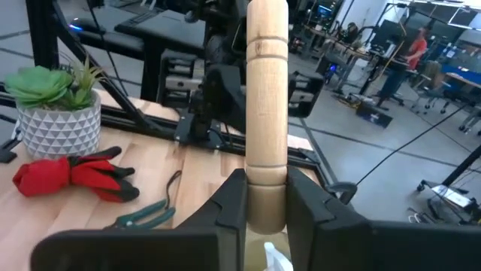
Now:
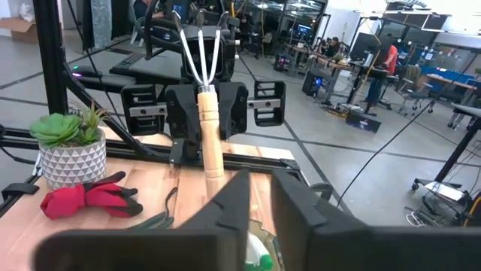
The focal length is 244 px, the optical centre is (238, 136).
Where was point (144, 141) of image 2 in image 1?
[147, 111]
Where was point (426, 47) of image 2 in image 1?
[449, 44]
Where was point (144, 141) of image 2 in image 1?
[147, 112]
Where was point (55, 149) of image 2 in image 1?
[36, 111]
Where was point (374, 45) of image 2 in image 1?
[398, 35]
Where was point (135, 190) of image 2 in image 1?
[132, 170]
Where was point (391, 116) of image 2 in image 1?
[403, 112]
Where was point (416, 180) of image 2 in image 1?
[423, 181]
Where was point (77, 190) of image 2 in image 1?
[61, 165]
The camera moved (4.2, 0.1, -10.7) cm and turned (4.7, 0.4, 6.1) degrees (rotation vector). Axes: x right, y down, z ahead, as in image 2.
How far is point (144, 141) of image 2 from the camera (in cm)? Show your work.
Same point in image 1: (147, 111)
Lens distortion: small
Without the rotation = (147, 111) rotated by (-4.7, -0.4, -6.1) degrees = (144, 141)
Parallax in x = 144 - 144 = 0 px, too small to triangulate
Estimated depth: about 82.3 cm
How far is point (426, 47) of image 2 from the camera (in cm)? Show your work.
Same point in image 1: (449, 44)
Lens distortion: small
Without the rotation = (449, 44) rotated by (-4.7, -0.4, -6.1) degrees = (430, 46)
Parallax in x = 430 - 426 = 4 px, too small to triangulate
Estimated depth: about 534.8 cm
